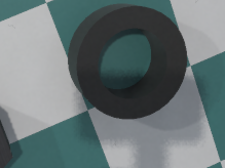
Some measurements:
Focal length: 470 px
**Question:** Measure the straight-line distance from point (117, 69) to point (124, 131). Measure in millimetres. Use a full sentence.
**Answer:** A straight line from point (117, 69) to point (124, 131) would be 33 mm long.

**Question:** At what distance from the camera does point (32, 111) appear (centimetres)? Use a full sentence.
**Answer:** Point (32, 111) appears at a camera distance of 22.2 cm.

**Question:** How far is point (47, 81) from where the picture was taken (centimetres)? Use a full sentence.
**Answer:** The distance between the lens and point (47, 81) is 22.1 cm.

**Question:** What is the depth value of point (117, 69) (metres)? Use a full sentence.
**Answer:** The distance between the lens and point (117, 69) is 0.230 m.

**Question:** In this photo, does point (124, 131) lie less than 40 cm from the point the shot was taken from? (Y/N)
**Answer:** Y

